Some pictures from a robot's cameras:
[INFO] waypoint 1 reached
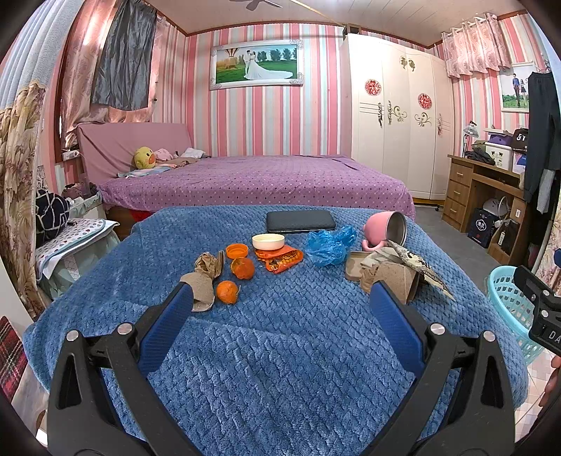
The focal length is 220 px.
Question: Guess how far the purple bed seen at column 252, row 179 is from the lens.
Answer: 118.4 cm

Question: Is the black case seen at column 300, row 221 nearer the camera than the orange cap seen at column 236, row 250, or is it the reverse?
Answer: the orange cap

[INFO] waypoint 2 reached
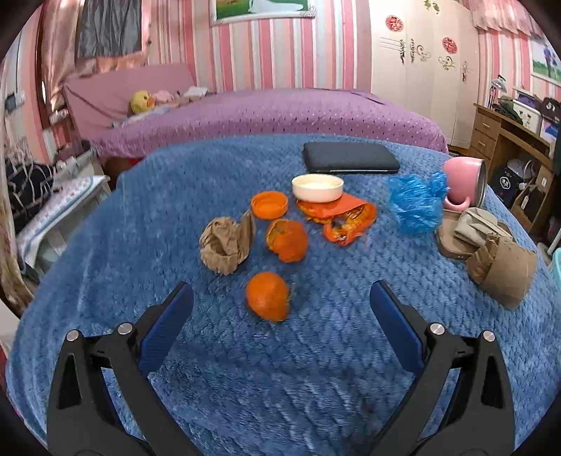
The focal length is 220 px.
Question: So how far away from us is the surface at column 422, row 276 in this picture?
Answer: 15.8 cm

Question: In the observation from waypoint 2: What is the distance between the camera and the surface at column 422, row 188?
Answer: 18.1 cm

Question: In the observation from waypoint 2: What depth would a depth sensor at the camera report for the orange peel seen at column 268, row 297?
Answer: 13.7 cm

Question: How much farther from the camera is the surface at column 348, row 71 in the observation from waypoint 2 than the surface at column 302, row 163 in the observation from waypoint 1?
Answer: 30.3 cm

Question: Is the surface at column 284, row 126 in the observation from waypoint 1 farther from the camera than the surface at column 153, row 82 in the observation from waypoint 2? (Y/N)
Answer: Y

